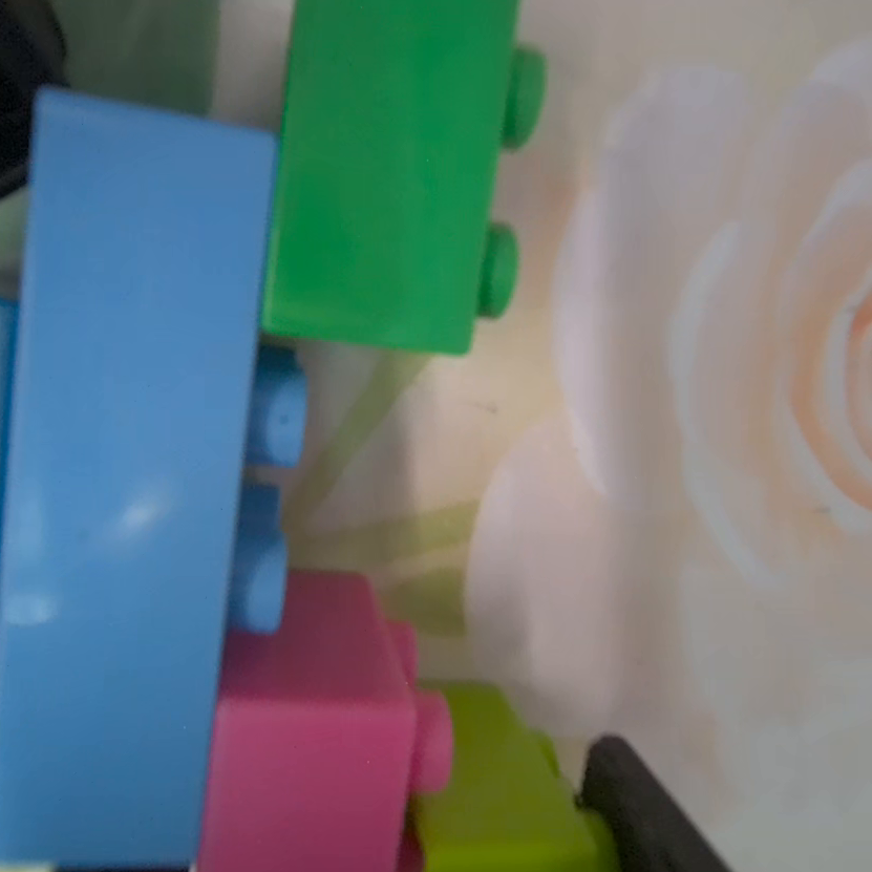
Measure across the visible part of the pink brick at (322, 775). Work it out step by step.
Real span ≈ 2.2 cm
Edges: (210, 761), (416, 787)
Span in the image = √((416 - 210)² + (787 - 761)²) = 208 px
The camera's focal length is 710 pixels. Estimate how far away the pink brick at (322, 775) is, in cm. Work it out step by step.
Distance = focal length · real span / span in the image = 710 · 2.2 / 208 = 7.5 cm
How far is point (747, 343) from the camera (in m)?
0.112
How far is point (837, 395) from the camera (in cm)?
11.7
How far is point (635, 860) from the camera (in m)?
0.075
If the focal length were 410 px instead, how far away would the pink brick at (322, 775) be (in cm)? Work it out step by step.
Distance = focal length · real span / span in the image = 410 · 2.2 / 208 = 4.3 cm
